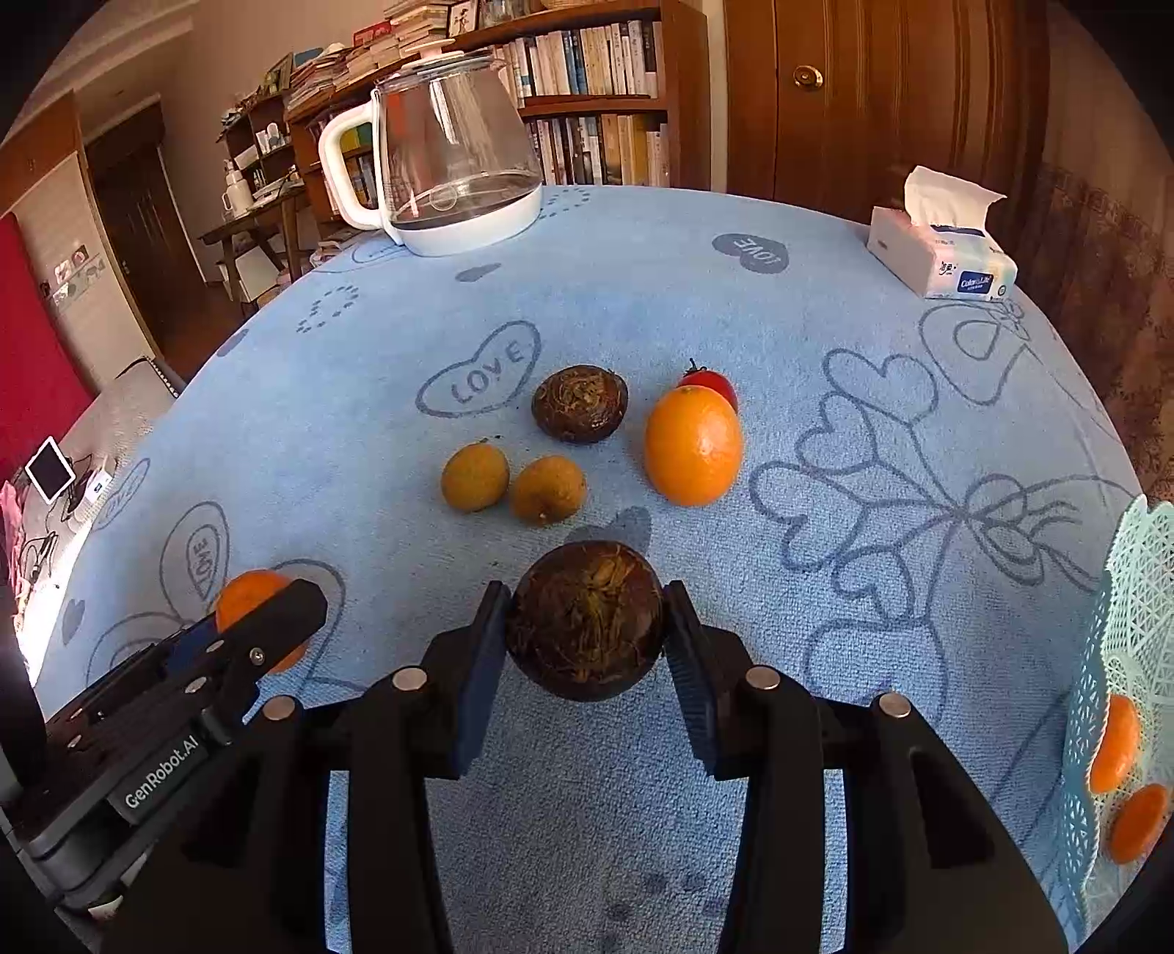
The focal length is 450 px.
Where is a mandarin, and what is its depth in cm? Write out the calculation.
Position in the image: (690, 432)
Edges: (693, 385), (693, 505)
Apparent span = 505 - 385 = 120 px
Real span ≈ 4.3 cm
Depth = focal length * real span / apparent span = 450 * 4.3 / 120 = 16.1 cm
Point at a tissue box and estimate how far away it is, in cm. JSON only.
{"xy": [935, 260], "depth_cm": 23.2}
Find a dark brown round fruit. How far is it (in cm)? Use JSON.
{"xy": [585, 630], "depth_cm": 10.1}
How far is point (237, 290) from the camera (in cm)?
201.3
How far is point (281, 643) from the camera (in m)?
0.112
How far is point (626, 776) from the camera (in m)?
0.114
